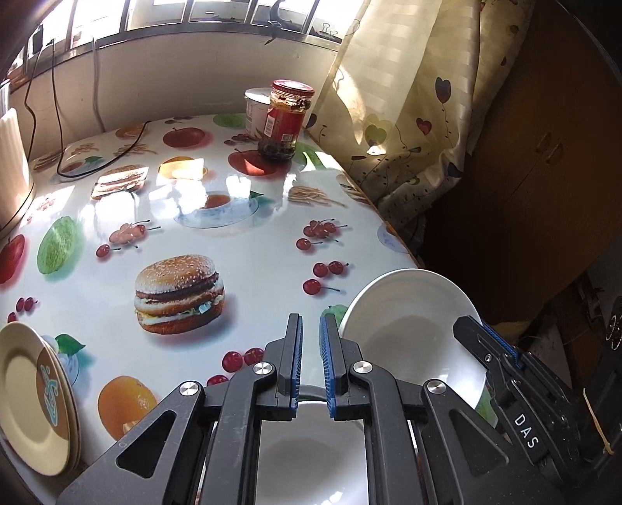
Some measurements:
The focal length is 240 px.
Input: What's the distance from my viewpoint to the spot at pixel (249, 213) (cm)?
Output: ~29.1 centimeters.
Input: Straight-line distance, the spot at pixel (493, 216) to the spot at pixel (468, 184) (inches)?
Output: ~6.2 inches.
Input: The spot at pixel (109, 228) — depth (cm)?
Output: ~21.2 centimeters.
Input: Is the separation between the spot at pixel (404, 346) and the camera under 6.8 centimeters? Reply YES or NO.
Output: NO.
